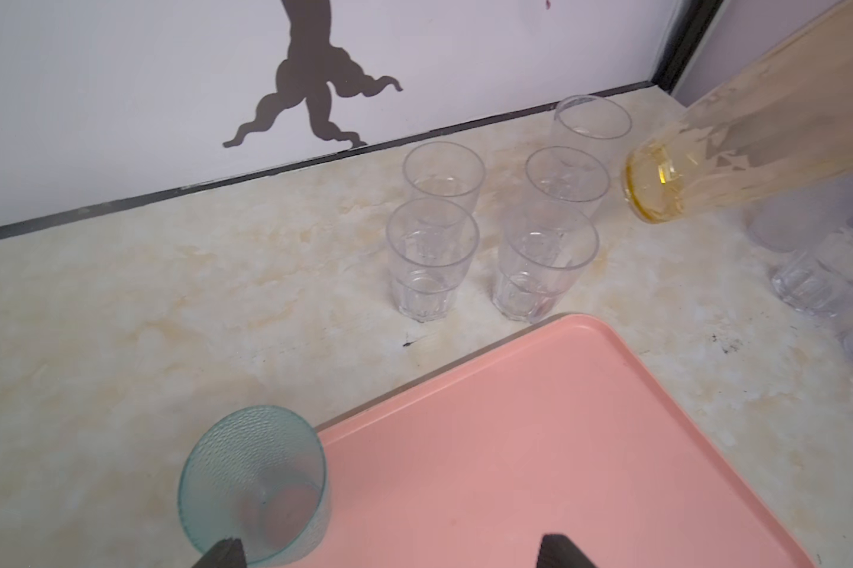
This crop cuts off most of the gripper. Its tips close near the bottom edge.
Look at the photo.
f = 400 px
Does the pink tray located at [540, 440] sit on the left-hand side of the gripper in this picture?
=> nope
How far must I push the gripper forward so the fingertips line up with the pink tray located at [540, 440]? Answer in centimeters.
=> 20.9
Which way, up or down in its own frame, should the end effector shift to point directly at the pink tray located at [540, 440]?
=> down
